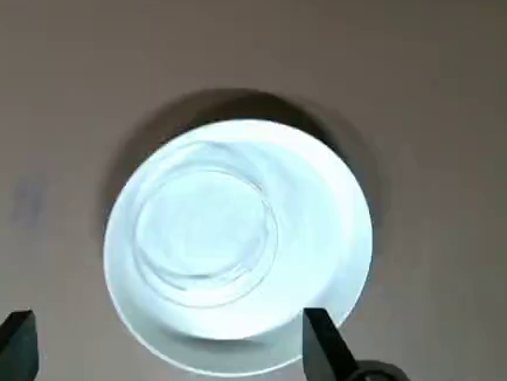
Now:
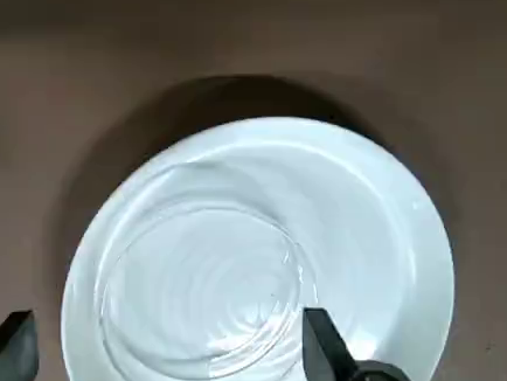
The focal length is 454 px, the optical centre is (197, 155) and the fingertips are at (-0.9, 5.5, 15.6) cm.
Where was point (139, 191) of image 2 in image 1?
[173, 153]
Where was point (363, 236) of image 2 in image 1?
[316, 213]
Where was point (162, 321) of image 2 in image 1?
[171, 246]
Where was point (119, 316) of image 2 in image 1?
[143, 238]
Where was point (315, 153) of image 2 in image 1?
[293, 151]
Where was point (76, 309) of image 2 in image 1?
[117, 227]
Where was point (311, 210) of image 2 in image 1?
[284, 187]
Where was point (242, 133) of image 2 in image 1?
[246, 128]
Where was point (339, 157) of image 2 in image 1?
[308, 156]
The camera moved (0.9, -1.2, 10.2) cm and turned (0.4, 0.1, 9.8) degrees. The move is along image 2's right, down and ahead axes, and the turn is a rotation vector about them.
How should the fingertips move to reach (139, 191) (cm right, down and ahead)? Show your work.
In image 1: (173, 153)
Lens distortion: small
With the camera's turn undone = (173, 153) rotated by (-0.4, -0.1, -9.8) degrees = (172, 160)
Shift in x = 172 − 139 = 33 px
Pixels from centre = 172 − 197 = -25 px
Depth = (focal length × move right − pixels from centre × move ahead) ÷ shift = (454 × 0.9 − (-25) × 10.2) ÷ 33 = (408.6 − (-255)) ÷ 33 = 663.6 ÷ 33 = 20.1 cm
Right of the camera = (x − centre x) × depth ÷ focal length = (139 − 197) × 20.1 ÷ 454 = -2.6 cm
Down from the camera = (y − centre y) × depth ÷ focal length = (191 − 155) × 20.1 ÷ 454 = 1.6 cm
Offset = (right, down, depth) − fingertips = (-2.6, 1.6, 20.1) − (-0.9, 5.5, 15.6) = (-1.7, -3.9, 4.5) cm
If I closed now, would that point be between the fingertips? no
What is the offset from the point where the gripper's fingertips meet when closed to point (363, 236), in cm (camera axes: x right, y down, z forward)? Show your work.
In image 1: (316, 213)
Lens distortion: small
With the camera's turn undone = (316, 213) rotated by (-0.4, -0.1, -9.8) degrees = (324, 195)
Shift in y = 195 − 236 = -41 px
Pixels from centre = 195 − 155 = 40 px
Depth = (focal length × move down − pixels from centre × move ahead) ÷ shift = (454 × (-1.2) − 40 × 10.2) ÷ (-41) = (-544.8 − 408) ÷ (-41) = -952.8 ÷ (-41) = 23.2 cm
Right of the camera = (x − centre x) × depth ÷ focal length = (363 − 197) × 23.2 ÷ 454 = 8.5 cm
Down from the camera = (y − centre y) × depth ÷ focal length = (236 − 155) × 23.2 ÷ 454 = 4.1 cm
Offset = (right, down, depth) − fingertips = (8.5, 4.1, 23.2) − (-0.9, 5.5, 15.6) = (9.4, -1.4, 7.6) cm
If I closed now, would that point be between the fingertips? no
